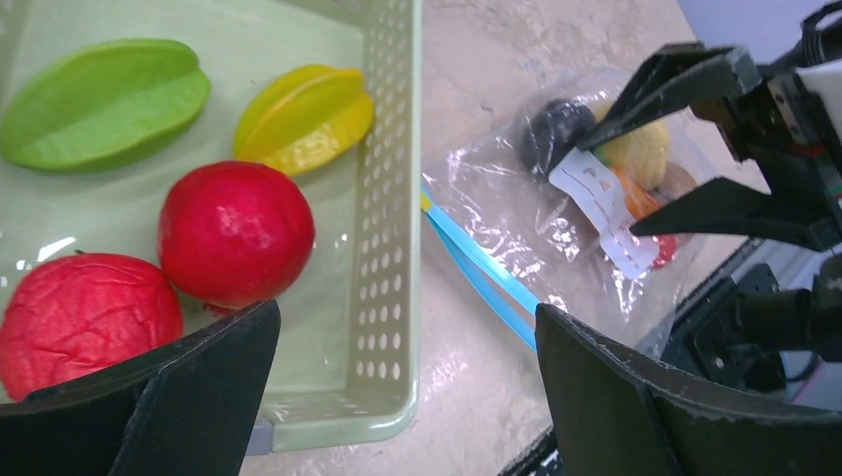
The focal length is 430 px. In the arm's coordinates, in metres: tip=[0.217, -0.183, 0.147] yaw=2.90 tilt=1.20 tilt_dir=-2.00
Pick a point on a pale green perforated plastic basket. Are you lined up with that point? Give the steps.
Pale green perforated plastic basket: at (366, 337)
Spot straight below the gripper: (317, 340)
Error right in the picture ≈ 0.022 m
Error up in the picture ≈ 0.001 m
Picture right, in the arm's axes = (cos(yaw), sin(yaw)) = (cos(2.90), sin(2.90)) = (-0.971, 0.239)
Picture up, in the arm's axes = (-sin(yaw), cos(yaw)) = (-0.239, -0.971)
Move = error right × picture right + error up × picture up = 0.022 × (-0.971, 0.239) + 0.001 × (-0.239, -0.971) = (-0.022, 0.004) m
New position = tip + move = (0.217, -0.183) + (-0.022, 0.004) = (0.195, -0.179) m
Distance to move = √((-0.022)² + 0.004²) = 0.022 m
Lined up (within 0.02 m)? 0.022 ≥ 0.02, so no
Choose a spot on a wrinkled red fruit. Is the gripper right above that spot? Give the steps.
Wrinkled red fruit: at (91, 311)
Spot straight below the gripper: (317, 340)
Error right in the picture ≈ -0.105 m
Error up in the picture ≈ 0.002 m
Picture right, in the arm's axes = (cos(yaw), sin(yaw)) = (cos(2.90), sin(2.90)) = (-0.971, 0.239)
Picture up, in the arm's axes = (-sin(yaw), cos(yaw)) = (-0.239, -0.971)
Move = error right × picture right + error up × picture up = -0.105 × (-0.971, 0.239) + 0.002 × (-0.239, -0.971) = (0.101, -0.027) m
New position = tip + move = (0.217, -0.183) + (0.101, -0.027) = (0.318, -0.210) m
Distance to move = √(0.101² + (-0.027)²) = 0.105 m
Lined up (within 0.02 m)? 0.105 ≥ 0.02, so no
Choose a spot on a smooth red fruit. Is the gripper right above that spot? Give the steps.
Smooth red fruit: at (235, 225)
Spot straight below the gripper: (317, 340)
Error right in the picture ≈ -0.057 m
Error up in the picture ≈ 0.042 m
Picture right, in the arm's axes = (cos(yaw), sin(yaw)) = (cos(2.90), sin(2.90)) = (-0.971, 0.239)
Picture up, in the arm's axes = (-sin(yaw), cos(yaw)) = (-0.239, -0.971)
Move = error right × picture right + error up × picture up = -0.057 × (-0.971, 0.239) + 0.042 × (-0.239, -0.971) = (0.045, -0.054) m
New position = tip + move = (0.217, -0.183) + (0.045, -0.054) = (0.262, -0.237) m
Distance to move = √(0.045² + (-0.054)²) = 0.070 m
Lined up (within 0.02 m)? 0.070 ≥ 0.02, so no
